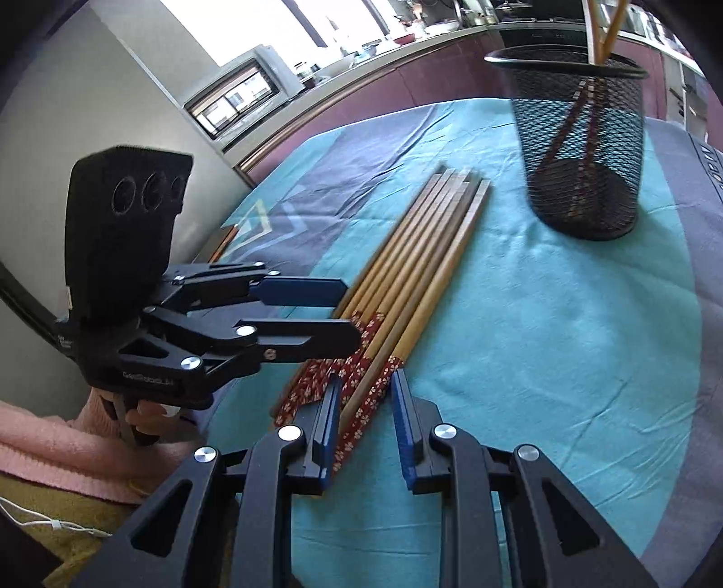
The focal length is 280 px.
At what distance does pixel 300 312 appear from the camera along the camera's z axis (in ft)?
0.63

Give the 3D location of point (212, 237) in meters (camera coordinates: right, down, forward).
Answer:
(-0.251, -0.127, 0.402)

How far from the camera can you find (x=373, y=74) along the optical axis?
0.69m

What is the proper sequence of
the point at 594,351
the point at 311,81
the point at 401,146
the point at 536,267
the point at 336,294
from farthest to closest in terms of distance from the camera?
the point at 311,81 > the point at 401,146 > the point at 336,294 > the point at 536,267 > the point at 594,351

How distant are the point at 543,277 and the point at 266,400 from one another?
0.567 feet

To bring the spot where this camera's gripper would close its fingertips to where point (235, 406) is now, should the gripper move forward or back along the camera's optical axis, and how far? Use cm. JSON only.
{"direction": "forward", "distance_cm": 4.2}

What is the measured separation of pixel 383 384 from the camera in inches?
4.84

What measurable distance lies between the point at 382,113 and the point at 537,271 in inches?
36.50

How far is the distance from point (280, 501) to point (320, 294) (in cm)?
12.4

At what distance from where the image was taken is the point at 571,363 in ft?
0.30

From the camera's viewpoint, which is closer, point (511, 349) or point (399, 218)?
point (511, 349)

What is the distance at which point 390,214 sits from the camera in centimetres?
20.5

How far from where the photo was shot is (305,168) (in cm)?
37.2

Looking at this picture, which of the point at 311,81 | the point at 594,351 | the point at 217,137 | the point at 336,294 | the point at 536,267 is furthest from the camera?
the point at 311,81

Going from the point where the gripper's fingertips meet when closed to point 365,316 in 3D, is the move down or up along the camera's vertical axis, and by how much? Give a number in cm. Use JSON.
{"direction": "up", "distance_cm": 3.5}

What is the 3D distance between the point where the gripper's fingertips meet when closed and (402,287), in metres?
0.06

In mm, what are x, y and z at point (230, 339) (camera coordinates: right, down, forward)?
(-49, 9, 94)

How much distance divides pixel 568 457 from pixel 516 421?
28 mm

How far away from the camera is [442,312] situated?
0.452 feet

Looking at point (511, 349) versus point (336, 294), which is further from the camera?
point (336, 294)

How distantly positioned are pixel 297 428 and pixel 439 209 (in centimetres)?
15.1

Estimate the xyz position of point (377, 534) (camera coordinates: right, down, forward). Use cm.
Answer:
(0.6, 9.3, 9.0)

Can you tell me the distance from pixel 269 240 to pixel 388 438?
0.24m

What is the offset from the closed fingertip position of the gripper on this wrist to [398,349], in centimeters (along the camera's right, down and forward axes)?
(1.5, -2.0, 0.0)

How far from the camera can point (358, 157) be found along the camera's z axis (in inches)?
11.93

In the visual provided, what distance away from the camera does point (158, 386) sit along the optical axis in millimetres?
80
